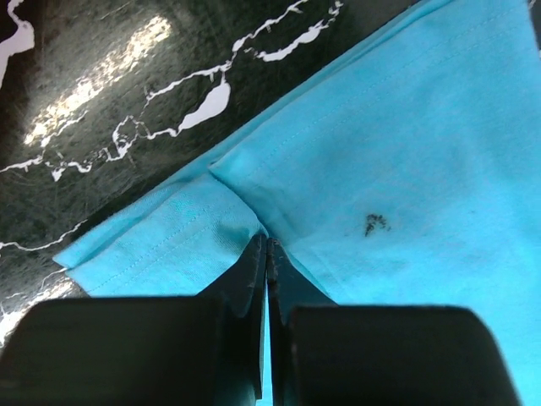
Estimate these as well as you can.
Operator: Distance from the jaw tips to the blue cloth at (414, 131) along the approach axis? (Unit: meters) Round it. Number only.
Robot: 0.03
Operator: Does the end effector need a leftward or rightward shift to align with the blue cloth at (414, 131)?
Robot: right
